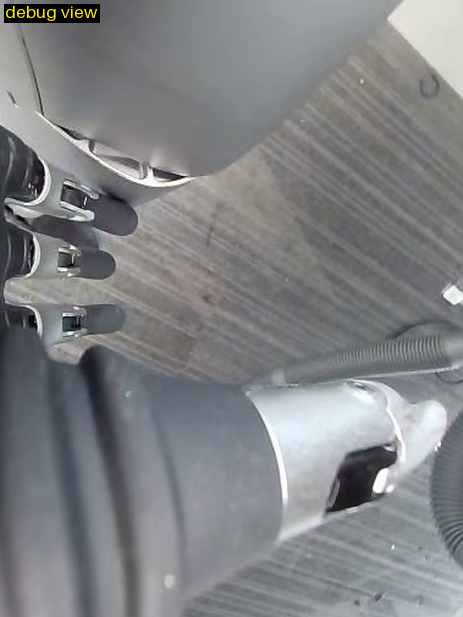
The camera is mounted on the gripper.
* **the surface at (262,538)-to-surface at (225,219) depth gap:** 23.2 inches
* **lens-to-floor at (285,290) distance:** 27.4 inches
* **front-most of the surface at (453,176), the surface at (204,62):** The surface at (204,62)
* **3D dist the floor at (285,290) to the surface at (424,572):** 33.0 inches
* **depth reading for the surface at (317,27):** 3.2 inches
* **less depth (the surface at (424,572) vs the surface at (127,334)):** The surface at (127,334)
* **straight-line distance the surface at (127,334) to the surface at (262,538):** 23.6 inches
